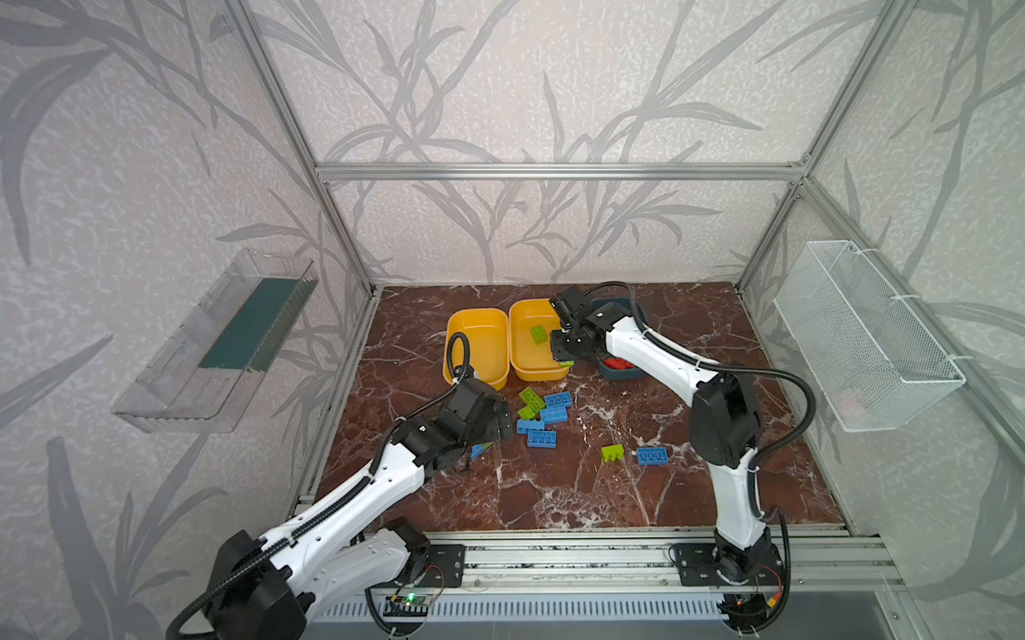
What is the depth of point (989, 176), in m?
0.594
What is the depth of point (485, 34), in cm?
76.5
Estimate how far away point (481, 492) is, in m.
0.837
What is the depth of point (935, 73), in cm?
67.3
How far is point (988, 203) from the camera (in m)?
0.596
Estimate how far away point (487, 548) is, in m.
0.781
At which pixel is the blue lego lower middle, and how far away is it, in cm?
(535, 439), 90.2 cm
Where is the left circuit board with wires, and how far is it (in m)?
(410, 605), 0.724 m
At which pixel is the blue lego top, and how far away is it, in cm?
(559, 399), 95.9 cm
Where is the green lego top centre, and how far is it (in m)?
(533, 404), 0.953 m
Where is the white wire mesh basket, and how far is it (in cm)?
(872, 377), 76.7 cm
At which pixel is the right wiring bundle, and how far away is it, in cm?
(746, 612), 73.5 cm
